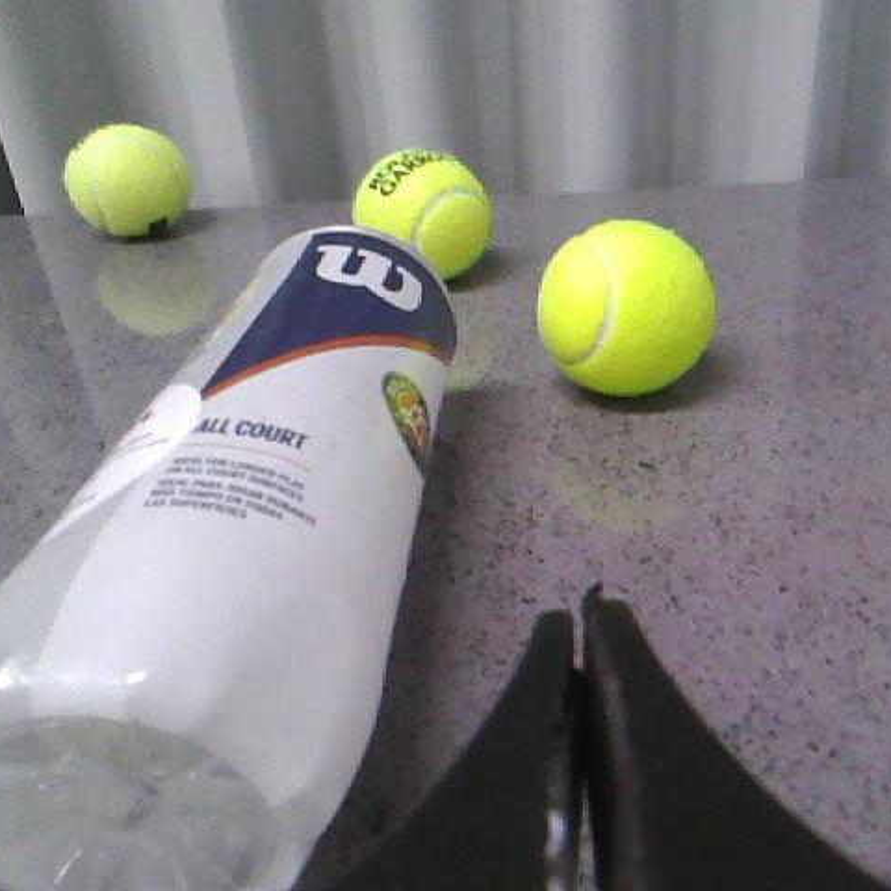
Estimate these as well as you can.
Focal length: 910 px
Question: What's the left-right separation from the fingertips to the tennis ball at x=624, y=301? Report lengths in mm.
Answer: 17 millimeters right

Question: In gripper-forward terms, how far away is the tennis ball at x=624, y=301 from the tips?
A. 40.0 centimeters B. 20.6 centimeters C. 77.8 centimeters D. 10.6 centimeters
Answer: B

